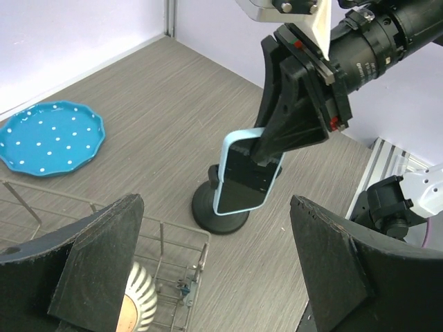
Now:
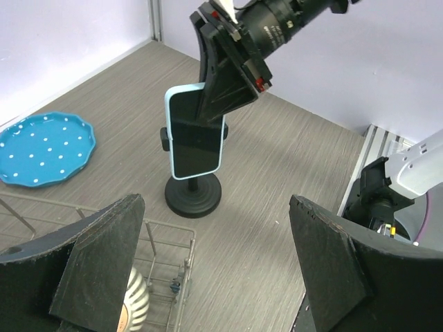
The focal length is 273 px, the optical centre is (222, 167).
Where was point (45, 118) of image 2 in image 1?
[54, 107]
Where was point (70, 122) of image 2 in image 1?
[80, 113]
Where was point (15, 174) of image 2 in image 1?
[21, 162]
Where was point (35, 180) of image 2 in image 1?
[42, 170]
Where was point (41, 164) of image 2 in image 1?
[49, 153]
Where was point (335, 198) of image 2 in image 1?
[341, 208]
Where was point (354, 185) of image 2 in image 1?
[360, 197]
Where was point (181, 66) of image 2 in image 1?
[193, 64]
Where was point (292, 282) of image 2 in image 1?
[295, 290]
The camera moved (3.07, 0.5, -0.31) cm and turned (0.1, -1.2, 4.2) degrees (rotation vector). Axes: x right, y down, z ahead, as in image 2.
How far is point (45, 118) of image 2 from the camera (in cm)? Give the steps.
Same point in image 1: (54, 107)
Lens distortion: small
With the camera's turn undone = (54, 107) rotated by (-0.1, 1.2, -4.2) degrees = (58, 120)
Disparity in x = 58 - 45 = 13 px
Pixels from centre = 58 - 222 = -164 px
Depth = (focal length × move right - pixels from centre × move ahead) / disparity = (273 × 3.07 - (-164) × (-0.31)) / 13 = (838.11 - 50.84) / 13 = 787.27 / 13 = 60.6 cm
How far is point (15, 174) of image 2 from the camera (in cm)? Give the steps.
Same point in image 1: (21, 162)
Lens distortion: small
With the camera's turn undone = (21, 162) rotated by (-0.1, 1.2, -4.2) degrees = (30, 177)
Disparity in x = 30 - 15 = 15 px
Pixels from centre = 30 - 222 = -192 px
Depth = (focal length × move right - pixels from centre × move ahead) / disparity = (273 × 3.07 - (-192) × (-0.31)) / 15 = (838.11 - 59.52) / 15 = 778.59 / 15 = 51.9 cm
